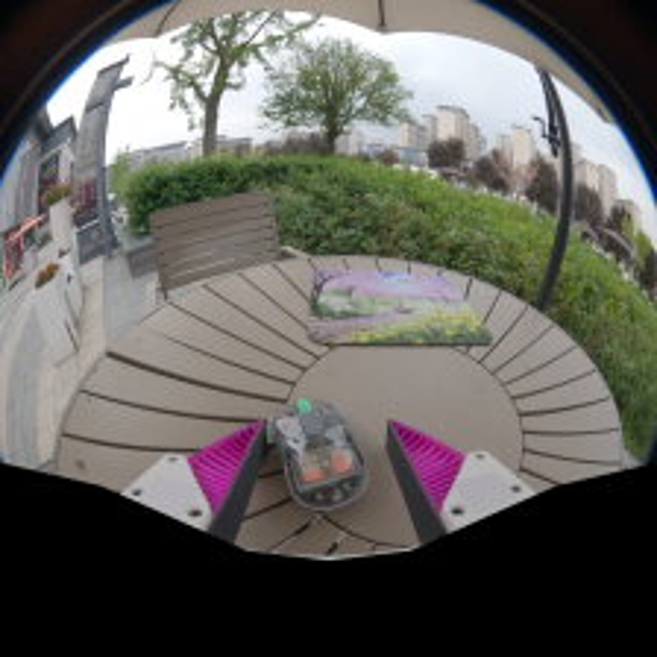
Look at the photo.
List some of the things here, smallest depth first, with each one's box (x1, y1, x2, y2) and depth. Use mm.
colorful landscape placemat: [308, 270, 493, 346]; 383 mm
brown slatted chair: [150, 191, 302, 299]; 806 mm

